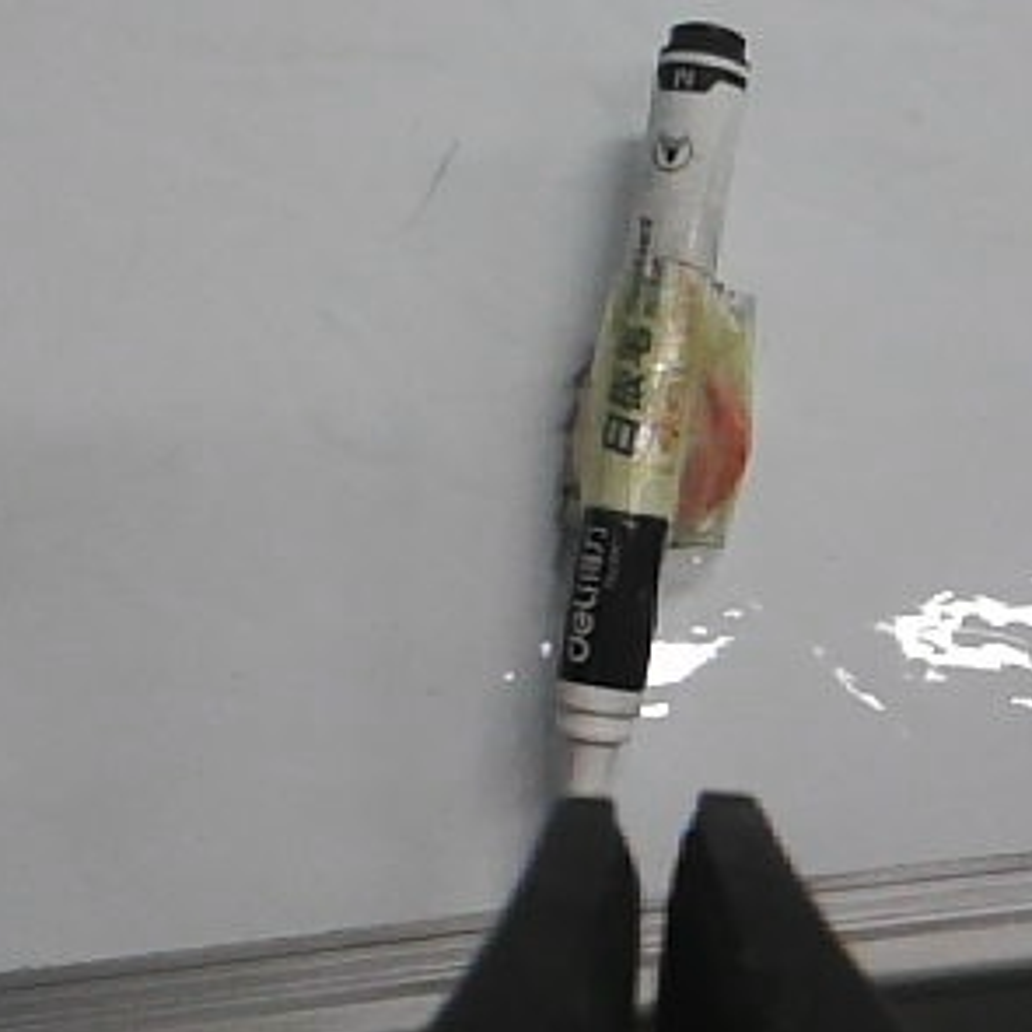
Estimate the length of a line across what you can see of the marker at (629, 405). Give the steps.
Physical span ≈ 1.9 cm
Edge pixels: (581, 397), (695, 418)
Apparent span = √((695 - 581)² + (418 - 397)²) = 116 px
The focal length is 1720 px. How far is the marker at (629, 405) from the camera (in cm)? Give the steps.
Depth = focal length · physical span / apparent span = 1720 · 1.9 / 116 = 28.2 cm
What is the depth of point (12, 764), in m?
0.279
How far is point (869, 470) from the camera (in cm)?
30.1
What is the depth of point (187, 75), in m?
0.291
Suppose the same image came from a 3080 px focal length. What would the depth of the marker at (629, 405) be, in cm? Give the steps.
Depth = focal length · physical span / apparent span = 3080 · 1.9 / 116 = 50.4 cm
